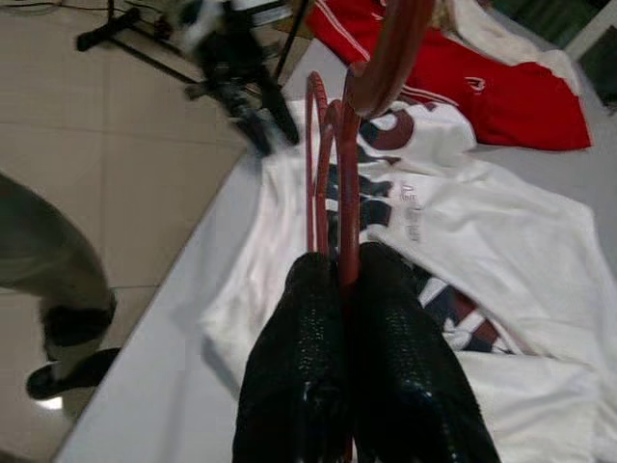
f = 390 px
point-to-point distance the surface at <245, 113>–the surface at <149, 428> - 24.5 cm
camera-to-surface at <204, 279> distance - 28.6 cm
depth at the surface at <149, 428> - 21.8 cm
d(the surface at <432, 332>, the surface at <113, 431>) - 21.6 cm
